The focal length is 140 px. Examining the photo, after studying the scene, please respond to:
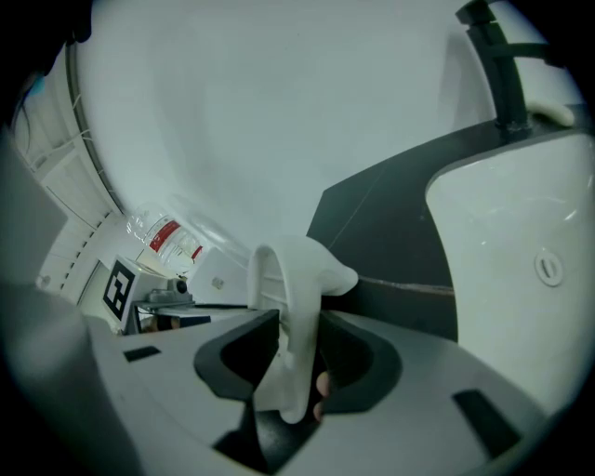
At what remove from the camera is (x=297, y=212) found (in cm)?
41.4

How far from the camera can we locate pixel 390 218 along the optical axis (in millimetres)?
145

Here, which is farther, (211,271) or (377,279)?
(211,271)

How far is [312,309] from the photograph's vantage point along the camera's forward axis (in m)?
0.103

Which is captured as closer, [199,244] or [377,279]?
[377,279]

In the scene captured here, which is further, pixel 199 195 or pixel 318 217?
pixel 199 195

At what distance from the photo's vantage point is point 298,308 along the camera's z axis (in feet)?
0.329

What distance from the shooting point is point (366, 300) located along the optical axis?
0.110 meters

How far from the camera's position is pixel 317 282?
0.358 feet

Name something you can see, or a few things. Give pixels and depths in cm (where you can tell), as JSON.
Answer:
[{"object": "dish", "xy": [293, 269], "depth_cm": 10.5}, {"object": "basin", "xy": [502, 243]}]

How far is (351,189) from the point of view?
0.240 metres

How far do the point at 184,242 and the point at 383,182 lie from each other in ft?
2.799

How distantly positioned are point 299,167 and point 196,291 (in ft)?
2.318

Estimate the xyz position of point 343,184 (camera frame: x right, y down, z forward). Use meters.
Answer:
(0.095, -0.114, 0.277)

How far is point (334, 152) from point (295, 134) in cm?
8.7

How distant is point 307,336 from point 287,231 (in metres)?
0.416

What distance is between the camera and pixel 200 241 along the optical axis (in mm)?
712

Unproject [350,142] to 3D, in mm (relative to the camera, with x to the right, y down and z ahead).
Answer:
(97, -180, 225)
